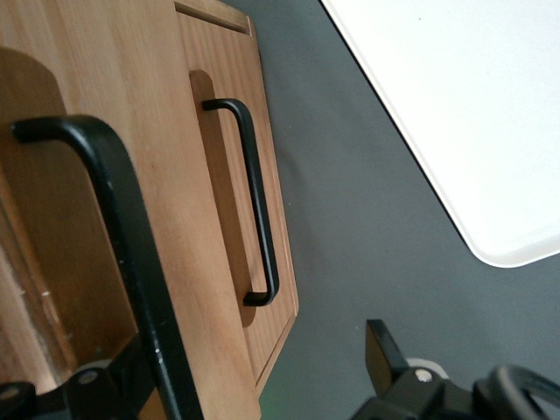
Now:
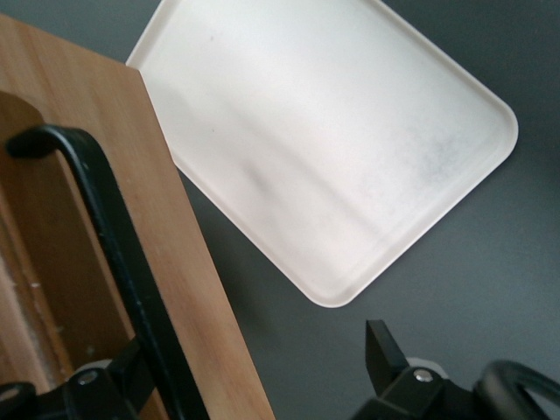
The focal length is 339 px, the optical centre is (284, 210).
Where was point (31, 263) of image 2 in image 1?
moved
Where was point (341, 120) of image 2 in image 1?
out of view
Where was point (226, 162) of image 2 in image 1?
[423, 67]
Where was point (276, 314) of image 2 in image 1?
[416, 257]
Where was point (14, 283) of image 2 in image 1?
moved
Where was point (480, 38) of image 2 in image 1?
out of view
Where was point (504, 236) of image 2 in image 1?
out of view
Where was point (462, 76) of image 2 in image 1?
out of view
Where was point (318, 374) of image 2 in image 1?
[438, 324]
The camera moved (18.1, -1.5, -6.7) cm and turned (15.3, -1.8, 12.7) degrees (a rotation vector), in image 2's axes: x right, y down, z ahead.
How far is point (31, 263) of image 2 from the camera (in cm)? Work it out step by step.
Same point in image 1: it moved, so can't triangulate
Depth by eye ≈ 12.2 cm
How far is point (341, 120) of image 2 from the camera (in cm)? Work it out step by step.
Same point in image 1: out of view, so can't triangulate
Depth by eye ≈ 34.6 cm
